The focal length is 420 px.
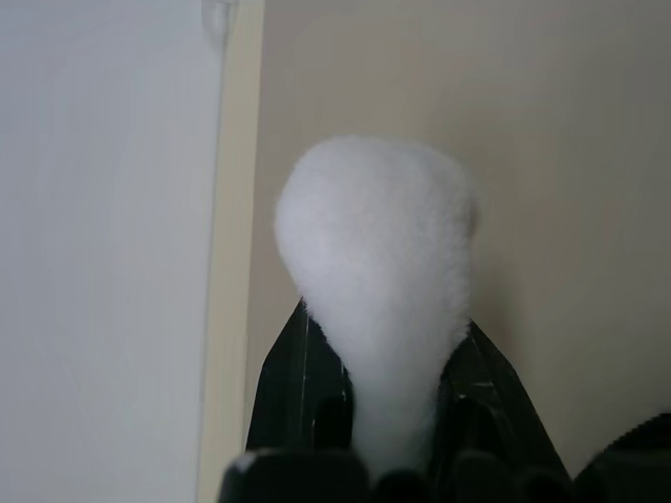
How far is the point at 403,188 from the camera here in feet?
0.21

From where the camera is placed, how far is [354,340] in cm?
6.2

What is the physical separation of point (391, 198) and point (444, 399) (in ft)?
0.10

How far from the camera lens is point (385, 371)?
6.0cm

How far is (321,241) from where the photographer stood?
2.42 inches

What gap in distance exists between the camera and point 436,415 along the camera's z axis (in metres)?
0.06

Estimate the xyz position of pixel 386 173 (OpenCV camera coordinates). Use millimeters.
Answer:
(8, -13, 66)

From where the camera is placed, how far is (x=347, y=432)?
2.39 inches

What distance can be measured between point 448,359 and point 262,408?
29mm

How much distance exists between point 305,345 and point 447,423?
24 mm

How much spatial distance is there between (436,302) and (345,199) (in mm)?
21

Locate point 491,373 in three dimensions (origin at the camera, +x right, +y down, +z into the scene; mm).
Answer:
(23, 18, 62)

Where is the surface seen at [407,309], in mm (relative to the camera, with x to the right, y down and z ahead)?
(11, 8, 61)

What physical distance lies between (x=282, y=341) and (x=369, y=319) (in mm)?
15

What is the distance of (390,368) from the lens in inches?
2.37

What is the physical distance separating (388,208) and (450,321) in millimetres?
20

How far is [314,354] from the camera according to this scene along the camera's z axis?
0.06m

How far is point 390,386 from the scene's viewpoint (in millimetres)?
60
